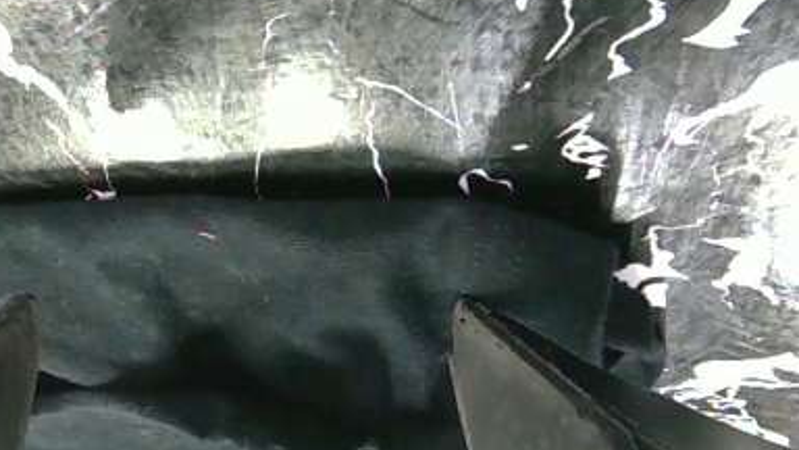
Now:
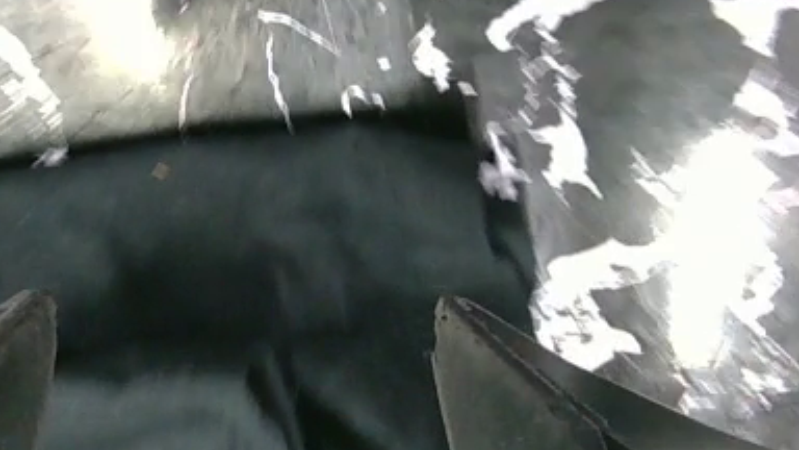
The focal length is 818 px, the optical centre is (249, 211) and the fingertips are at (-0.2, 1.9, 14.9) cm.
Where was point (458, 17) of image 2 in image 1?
[630, 104]
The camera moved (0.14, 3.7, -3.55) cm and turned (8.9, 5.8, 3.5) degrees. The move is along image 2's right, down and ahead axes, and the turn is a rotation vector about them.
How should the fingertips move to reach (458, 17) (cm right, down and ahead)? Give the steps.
Same point in image 1: (630, 104)
Lens distortion: small
Corrected for the turn = (630, 104) rotated by (-8.9, -5.8, -3.5) degrees = (527, 214)
Parallax in y = 214 - 17 = 197 px
Pixels from centre = 214 - 211 = 3 px
Depth = (focal length * move down - pixels from centre * move ahead) / parallax = (818 * 3.7 - 3 * (-3.55)) / 197 = (3026.6 - (-10.65)) / 197 = 3037.25 / 197 = 15.4 cm
Right of the camera = (x - centre x) * depth / focal length = (458 - 249) * 15.4 / 818 = 3.9 cm
Down from the camera = (y - centre y) * depth / focal length = (17 - 211) * 15.4 / 818 = -3.7 cm
Offset = (right, down, depth) - fingertips = (3.9, -3.7, 15.4) - (-0.2, 1.9, 14.9) = (4.1, -5.6, 0.5) cm
Is that point where the fingertips would close? no
